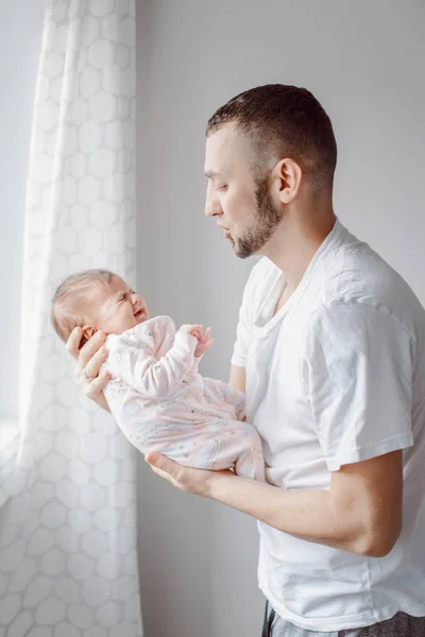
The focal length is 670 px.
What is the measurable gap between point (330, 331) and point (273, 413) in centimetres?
29

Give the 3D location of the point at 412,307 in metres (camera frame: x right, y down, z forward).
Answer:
(0.33, -0.02, 1.10)

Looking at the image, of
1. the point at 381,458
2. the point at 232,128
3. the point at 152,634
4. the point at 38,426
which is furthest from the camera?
the point at 152,634

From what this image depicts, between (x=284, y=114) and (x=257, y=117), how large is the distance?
48 mm

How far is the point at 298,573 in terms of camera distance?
1249mm

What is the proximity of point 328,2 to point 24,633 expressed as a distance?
6.91 ft

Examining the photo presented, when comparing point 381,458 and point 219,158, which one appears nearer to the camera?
point 381,458

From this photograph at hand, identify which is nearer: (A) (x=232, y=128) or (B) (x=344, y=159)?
(A) (x=232, y=128)

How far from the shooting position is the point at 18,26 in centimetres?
193

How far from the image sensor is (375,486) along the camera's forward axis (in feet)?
3.44

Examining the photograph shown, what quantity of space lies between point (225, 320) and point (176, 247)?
289 millimetres

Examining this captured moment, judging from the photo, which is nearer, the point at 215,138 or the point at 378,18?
the point at 215,138

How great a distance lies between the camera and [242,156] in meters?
1.22

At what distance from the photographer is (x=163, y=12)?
2121 millimetres

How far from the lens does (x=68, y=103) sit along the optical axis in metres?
1.79

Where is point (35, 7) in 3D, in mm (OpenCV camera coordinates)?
(-513, -902, 1934)

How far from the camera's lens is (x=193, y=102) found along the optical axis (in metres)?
2.15

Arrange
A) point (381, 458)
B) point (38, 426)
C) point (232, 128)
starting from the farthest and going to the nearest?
point (38, 426), point (232, 128), point (381, 458)

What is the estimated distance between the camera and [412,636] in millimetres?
1220

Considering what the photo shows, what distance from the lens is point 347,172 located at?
7.09ft

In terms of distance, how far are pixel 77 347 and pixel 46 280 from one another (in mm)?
425

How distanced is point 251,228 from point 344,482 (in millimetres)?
489

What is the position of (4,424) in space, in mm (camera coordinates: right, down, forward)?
(-627, 319, 2010)
